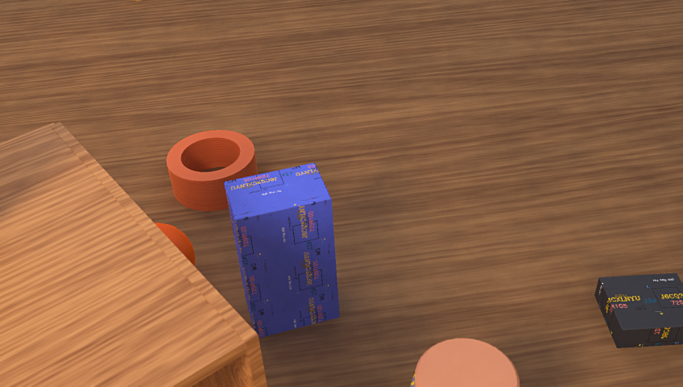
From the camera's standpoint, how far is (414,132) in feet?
3.380

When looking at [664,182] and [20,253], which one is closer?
[20,253]

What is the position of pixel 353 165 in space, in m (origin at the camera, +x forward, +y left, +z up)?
(0.975, -0.016, 0.037)

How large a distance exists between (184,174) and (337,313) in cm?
27.6

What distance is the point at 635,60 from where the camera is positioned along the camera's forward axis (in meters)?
1.162

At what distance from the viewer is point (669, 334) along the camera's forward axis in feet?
2.319

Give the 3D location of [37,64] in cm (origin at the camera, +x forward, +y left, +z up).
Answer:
(124.4, 52.2, 22.0)

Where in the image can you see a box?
(642, 309)

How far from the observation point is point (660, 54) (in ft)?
3.853

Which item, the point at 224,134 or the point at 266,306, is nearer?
the point at 266,306

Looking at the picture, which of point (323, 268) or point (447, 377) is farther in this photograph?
point (323, 268)

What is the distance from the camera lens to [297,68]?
1193mm

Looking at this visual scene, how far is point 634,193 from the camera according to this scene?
902mm

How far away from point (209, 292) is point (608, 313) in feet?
1.549

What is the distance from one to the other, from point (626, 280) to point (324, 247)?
31.6 cm

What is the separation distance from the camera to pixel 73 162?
52.9 cm

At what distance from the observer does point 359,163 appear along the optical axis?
3.211 ft

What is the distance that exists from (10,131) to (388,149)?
565mm
